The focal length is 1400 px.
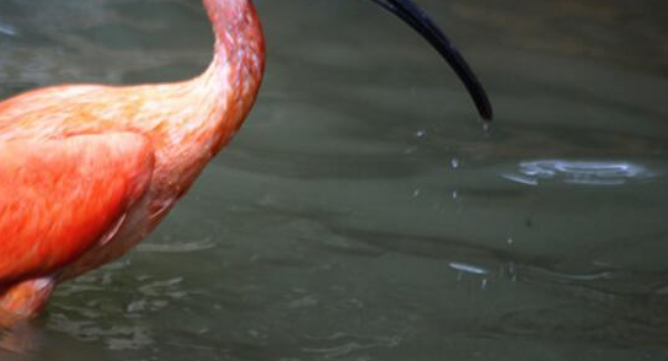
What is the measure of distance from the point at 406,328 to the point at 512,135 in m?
2.05

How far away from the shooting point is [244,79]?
4.84 metres

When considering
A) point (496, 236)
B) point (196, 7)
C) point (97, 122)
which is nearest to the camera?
point (97, 122)

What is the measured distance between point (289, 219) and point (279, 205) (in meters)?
0.13

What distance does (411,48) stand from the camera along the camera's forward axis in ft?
25.9

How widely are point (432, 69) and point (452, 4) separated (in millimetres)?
1201

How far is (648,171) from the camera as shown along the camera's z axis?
253 inches

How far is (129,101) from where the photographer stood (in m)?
4.83

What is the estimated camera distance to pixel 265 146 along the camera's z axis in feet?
21.5

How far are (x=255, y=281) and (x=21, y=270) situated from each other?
3.12 ft

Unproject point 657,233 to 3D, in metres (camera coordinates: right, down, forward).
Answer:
(1.34, 0.22, 5.92)

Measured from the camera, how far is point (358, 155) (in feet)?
21.3

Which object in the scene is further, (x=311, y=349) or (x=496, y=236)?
(x=496, y=236)

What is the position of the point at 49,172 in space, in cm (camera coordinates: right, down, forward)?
(-95, -3, 467)

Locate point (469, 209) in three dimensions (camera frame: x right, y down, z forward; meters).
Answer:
(0.57, 0.12, 6.03)

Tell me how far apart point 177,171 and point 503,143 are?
2365 millimetres

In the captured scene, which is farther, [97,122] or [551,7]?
[551,7]

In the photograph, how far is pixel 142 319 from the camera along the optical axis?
4929 mm

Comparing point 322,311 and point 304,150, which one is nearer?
point 322,311

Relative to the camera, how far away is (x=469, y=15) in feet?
27.8

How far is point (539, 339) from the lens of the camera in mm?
4955

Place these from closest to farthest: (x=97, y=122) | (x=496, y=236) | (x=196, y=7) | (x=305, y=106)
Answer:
(x=97, y=122)
(x=496, y=236)
(x=305, y=106)
(x=196, y=7)

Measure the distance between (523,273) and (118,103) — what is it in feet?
5.71
